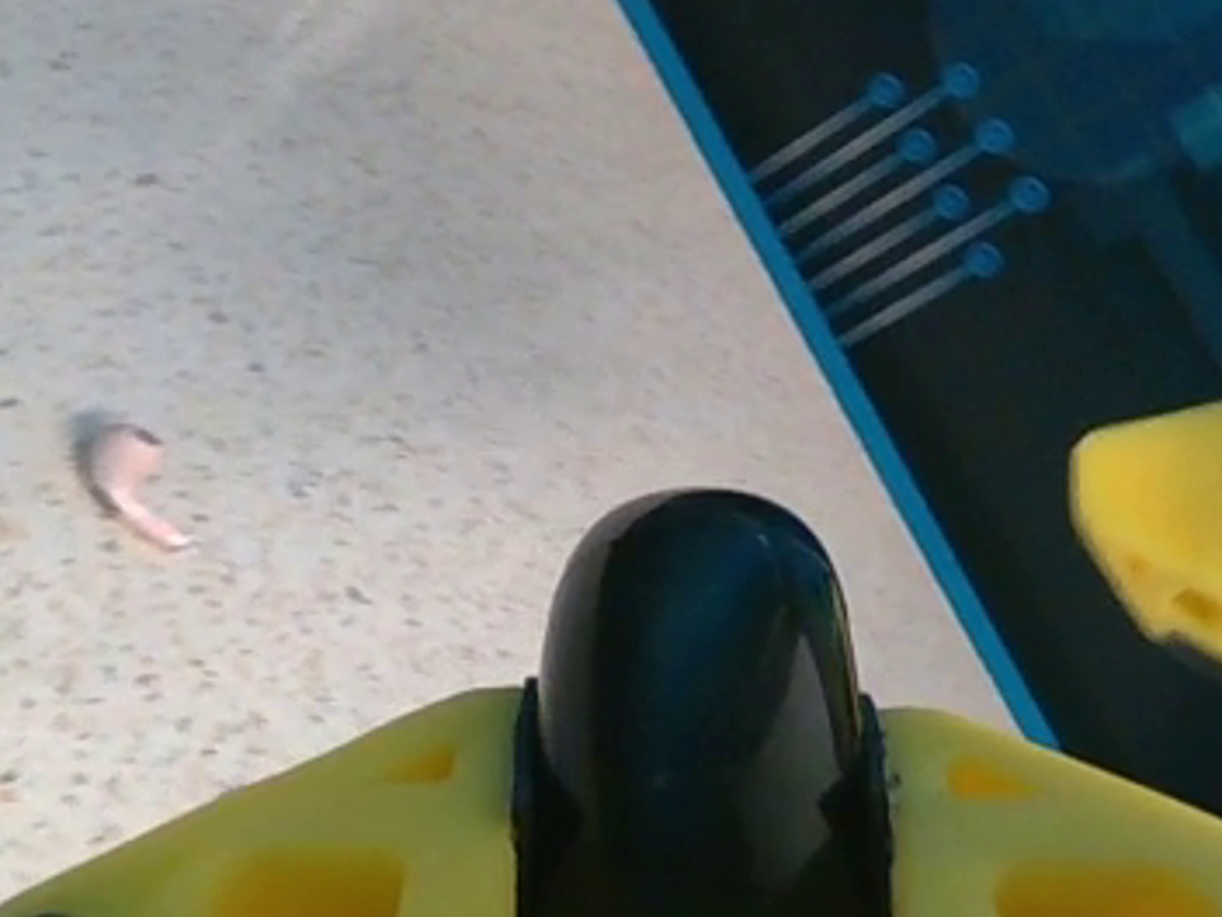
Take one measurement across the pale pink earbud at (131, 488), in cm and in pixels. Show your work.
Real size ≈ 2.7 cm
Endpoints: (113, 425), (146, 538)
Size in the image = √((146 - 113)² + (538 - 425)²) = 118 px
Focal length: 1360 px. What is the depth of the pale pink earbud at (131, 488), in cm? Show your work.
Distance from the camera = focal length × real size / size in the image = 1360 × 2.7 / 118 = 31.1 cm
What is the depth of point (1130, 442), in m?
0.218
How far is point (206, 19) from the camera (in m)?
0.436
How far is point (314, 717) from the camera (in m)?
0.326
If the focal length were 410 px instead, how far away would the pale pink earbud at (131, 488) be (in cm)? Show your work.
Distance from the camera = focal length × real size / size in the image = 410 × 2.7 / 118 = 9.4 cm
